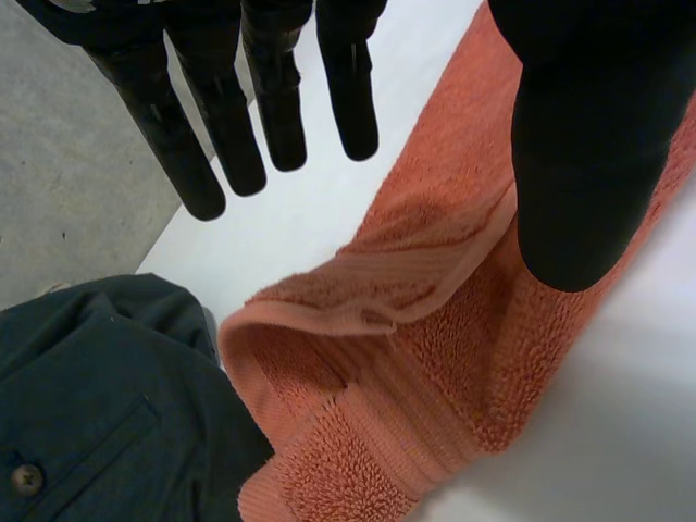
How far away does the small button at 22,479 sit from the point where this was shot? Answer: 20.6 cm.
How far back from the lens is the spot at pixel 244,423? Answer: 20.8 cm.
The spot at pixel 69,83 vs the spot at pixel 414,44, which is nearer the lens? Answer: The spot at pixel 414,44.
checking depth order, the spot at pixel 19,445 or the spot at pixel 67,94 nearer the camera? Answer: The spot at pixel 19,445.
